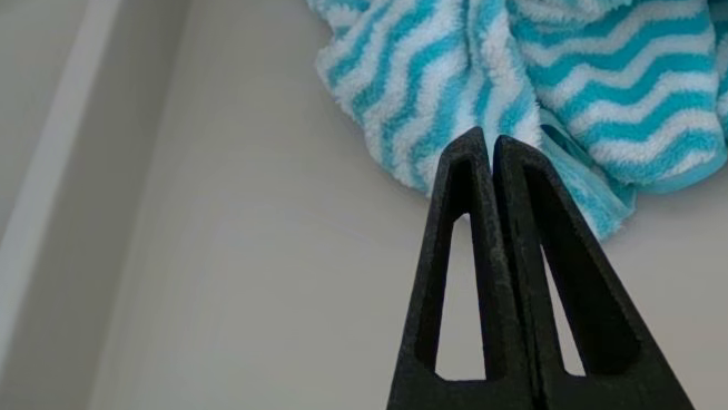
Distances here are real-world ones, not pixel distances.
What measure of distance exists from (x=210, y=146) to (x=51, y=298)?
0.101m

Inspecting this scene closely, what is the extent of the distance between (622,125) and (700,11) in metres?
0.056

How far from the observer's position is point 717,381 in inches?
10.24

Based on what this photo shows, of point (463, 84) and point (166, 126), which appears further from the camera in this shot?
point (166, 126)

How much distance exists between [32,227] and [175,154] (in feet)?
0.279

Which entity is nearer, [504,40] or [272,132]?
[504,40]

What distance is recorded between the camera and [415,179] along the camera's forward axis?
300mm

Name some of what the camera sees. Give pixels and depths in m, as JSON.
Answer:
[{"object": "fluffy turquoise-and-white zigzag towel", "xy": [554, 16], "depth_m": 0.273}, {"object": "flat beige desk", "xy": [265, 314], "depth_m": 0.297}]

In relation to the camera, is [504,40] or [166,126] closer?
[504,40]

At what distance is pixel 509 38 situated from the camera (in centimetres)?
25.2

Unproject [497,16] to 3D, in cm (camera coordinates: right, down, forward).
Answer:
(4.8, -6.7, 25.0)

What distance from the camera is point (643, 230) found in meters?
0.292

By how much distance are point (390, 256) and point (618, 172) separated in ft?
0.327

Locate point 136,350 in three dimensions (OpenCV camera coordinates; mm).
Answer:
(-88, 57, 296)

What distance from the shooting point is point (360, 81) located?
0.300 meters

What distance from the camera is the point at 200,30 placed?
0.371m

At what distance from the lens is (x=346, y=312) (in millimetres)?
293

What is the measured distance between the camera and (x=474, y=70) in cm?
26.2
